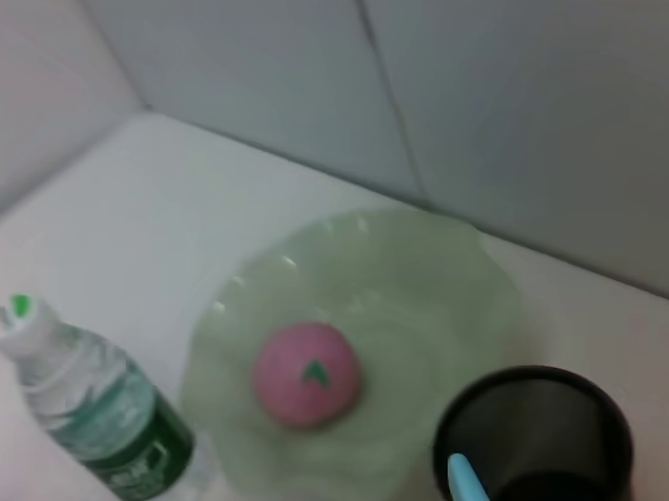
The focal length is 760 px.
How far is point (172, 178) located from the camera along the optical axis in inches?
29.58

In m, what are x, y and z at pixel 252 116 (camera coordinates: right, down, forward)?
(-0.076, -0.125, 0.705)

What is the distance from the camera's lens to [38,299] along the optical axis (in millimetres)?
387

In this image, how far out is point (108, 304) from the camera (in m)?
0.649

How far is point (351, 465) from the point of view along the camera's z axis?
0.466m

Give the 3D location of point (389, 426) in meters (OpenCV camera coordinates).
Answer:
(0.034, 0.110, 0.476)

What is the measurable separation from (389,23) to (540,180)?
138 millimetres

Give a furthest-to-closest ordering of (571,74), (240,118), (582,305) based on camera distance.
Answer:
(240,118), (582,305), (571,74)

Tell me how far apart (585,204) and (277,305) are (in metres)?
0.217

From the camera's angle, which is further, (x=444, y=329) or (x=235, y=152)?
(x=235, y=152)

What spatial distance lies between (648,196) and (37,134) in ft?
2.070

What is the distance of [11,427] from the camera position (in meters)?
0.583

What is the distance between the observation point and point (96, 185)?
789 mm

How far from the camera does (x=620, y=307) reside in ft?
1.589

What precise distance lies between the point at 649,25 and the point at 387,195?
0.989 ft

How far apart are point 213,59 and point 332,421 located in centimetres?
35.6

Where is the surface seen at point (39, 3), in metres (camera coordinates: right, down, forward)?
(-0.294, -0.247, 0.765)

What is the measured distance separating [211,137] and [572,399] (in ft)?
1.720

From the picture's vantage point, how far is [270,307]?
0.535 m

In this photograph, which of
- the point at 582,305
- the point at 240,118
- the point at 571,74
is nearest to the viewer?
the point at 571,74

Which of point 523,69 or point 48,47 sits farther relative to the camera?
point 48,47

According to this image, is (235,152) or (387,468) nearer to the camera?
(387,468)

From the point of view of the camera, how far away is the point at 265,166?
71.6 cm
